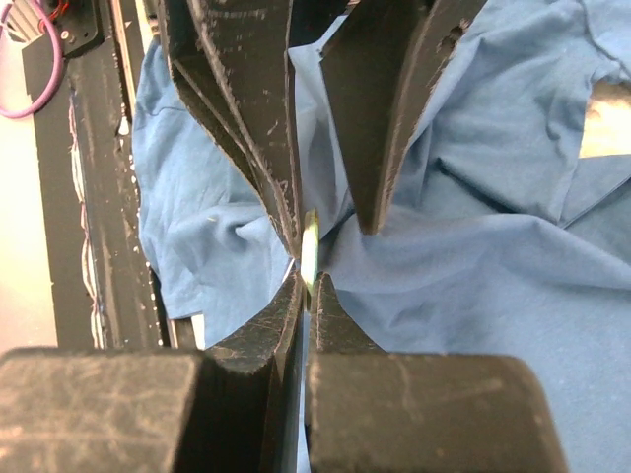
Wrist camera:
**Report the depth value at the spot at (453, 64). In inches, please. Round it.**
approx. 11 inches

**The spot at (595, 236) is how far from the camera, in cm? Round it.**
approx. 25 centimetres

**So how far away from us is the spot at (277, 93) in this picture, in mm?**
approx. 94 millimetres

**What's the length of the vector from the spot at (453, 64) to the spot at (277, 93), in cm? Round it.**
approx. 24 centimetres

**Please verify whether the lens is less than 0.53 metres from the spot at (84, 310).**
yes

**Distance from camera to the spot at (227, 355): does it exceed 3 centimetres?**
yes

